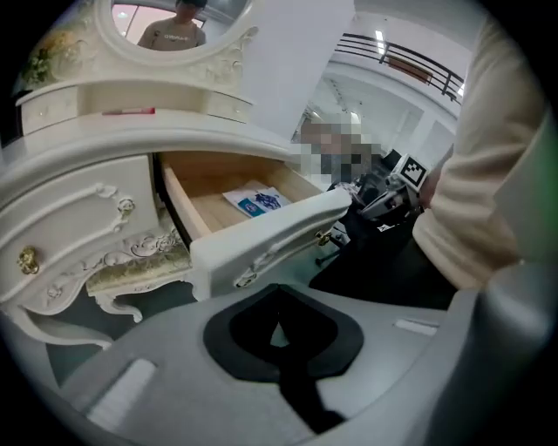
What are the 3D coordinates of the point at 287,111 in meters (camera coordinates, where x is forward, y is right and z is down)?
(0.688, 0.048, -0.699)

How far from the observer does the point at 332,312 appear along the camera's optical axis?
65mm

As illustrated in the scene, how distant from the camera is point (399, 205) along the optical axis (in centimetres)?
23.9

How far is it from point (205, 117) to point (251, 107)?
191mm

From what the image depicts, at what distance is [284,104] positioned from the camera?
0.633 meters

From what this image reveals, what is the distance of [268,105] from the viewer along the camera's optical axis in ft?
1.867

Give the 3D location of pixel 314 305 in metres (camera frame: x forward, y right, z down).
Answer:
(0.073, 0.022, 0.052)

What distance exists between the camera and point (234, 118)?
14.96 inches

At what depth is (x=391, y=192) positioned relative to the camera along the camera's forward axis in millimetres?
252

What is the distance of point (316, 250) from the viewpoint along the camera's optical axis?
1.209m

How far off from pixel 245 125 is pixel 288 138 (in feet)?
1.844

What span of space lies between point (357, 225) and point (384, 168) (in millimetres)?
603

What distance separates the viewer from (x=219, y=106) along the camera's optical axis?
0.318 m

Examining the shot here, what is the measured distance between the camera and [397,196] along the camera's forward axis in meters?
0.240

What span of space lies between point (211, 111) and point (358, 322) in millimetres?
551

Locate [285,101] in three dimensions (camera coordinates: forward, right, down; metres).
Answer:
(0.616, 0.035, -0.717)
